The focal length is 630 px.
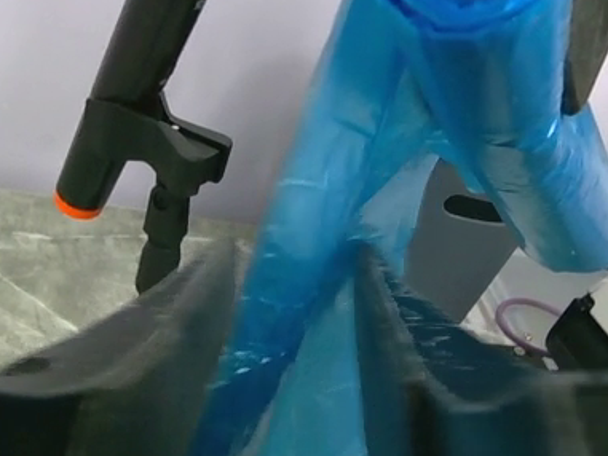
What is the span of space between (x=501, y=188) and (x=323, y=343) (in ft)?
0.153

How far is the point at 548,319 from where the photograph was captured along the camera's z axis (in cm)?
68.4

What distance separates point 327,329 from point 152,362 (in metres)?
0.050

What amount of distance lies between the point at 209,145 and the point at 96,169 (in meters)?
0.073

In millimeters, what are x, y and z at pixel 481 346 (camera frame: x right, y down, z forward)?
(25, 16, 88)

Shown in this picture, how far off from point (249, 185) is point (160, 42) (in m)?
0.371

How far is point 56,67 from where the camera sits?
568 mm

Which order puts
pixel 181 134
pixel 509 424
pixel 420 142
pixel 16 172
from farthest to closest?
pixel 16 172
pixel 181 134
pixel 420 142
pixel 509 424

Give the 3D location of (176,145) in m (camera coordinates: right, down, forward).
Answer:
(-0.068, -0.044, 0.333)

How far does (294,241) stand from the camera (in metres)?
0.109

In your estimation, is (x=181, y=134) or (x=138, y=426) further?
(x=181, y=134)

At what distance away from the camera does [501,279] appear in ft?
2.367

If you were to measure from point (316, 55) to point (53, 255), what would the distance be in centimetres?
30.6

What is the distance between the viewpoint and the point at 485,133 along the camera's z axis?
0.272ft

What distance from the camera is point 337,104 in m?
0.099

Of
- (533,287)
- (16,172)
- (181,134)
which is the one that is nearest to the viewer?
(181,134)

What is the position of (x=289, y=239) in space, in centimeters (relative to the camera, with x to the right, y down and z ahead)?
(-0.2, 0.2, 10.9)

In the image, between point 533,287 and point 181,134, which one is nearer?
point 181,134

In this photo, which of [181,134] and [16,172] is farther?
[16,172]

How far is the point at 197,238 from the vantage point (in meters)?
0.631

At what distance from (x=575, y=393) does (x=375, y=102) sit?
0.070 m

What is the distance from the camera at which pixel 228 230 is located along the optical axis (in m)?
0.655

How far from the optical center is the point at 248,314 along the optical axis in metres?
0.114
